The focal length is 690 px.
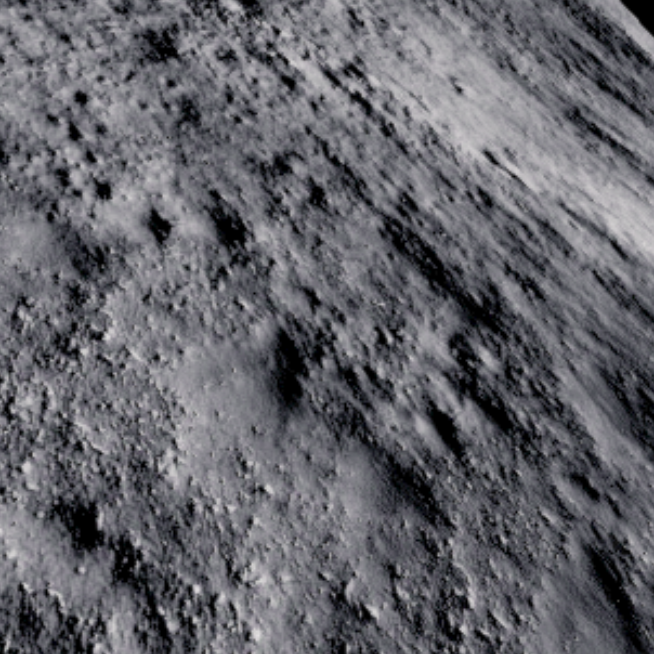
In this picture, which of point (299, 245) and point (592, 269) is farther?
point (592, 269)

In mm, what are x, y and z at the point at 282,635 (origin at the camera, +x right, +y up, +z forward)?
(-284, -2231, 5605)

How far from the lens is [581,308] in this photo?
12.6 m

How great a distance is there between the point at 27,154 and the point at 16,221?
1349mm

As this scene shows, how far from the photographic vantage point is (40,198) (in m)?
7.81

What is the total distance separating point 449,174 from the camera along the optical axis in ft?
50.5

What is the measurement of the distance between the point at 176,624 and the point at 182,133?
7470mm

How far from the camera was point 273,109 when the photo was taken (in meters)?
13.1

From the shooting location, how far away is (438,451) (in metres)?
7.78

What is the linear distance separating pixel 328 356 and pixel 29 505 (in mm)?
3556

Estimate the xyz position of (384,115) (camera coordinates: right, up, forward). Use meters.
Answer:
(1.48, 5.36, 16.79)

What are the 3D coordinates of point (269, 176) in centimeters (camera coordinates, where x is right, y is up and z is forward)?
(-87, 243, 1088)

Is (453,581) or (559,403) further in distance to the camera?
(559,403)

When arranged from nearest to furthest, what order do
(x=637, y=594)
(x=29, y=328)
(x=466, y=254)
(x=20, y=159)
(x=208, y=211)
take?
(x=29, y=328) → (x=637, y=594) → (x=20, y=159) → (x=208, y=211) → (x=466, y=254)

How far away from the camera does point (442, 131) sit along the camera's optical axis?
1856 cm

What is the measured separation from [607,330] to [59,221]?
30.6 ft

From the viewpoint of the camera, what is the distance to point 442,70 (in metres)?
26.4

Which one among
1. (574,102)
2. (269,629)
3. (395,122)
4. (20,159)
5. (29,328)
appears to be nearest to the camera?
(269,629)

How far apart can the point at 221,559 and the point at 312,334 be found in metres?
3.08

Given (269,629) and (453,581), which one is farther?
(453,581)

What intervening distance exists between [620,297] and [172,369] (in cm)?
1059

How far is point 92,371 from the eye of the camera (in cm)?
648

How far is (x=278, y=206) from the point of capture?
10.2 m
